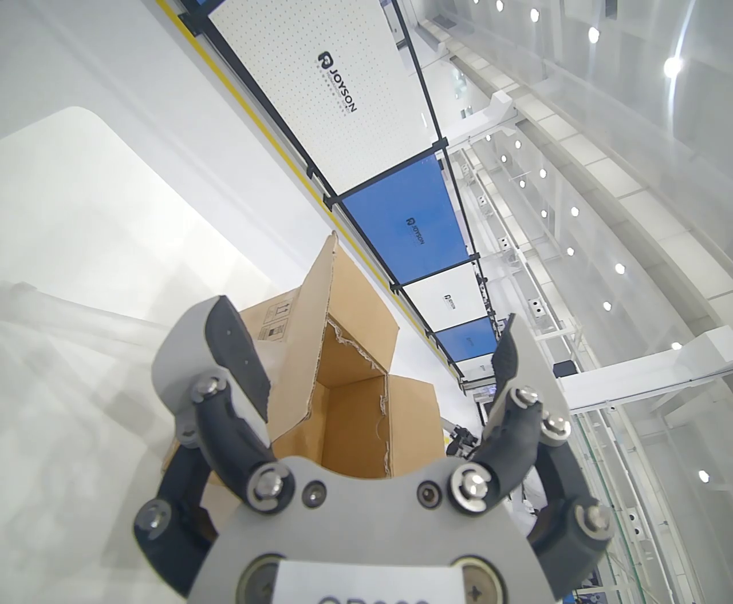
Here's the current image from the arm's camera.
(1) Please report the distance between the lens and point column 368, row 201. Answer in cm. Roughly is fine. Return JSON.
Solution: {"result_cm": 245}
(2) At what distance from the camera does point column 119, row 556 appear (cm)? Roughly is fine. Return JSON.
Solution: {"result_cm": 25}
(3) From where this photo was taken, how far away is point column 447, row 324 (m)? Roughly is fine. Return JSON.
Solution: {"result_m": 3.99}
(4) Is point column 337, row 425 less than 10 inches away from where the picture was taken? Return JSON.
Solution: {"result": false}
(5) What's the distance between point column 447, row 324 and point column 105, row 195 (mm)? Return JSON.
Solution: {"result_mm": 3962}
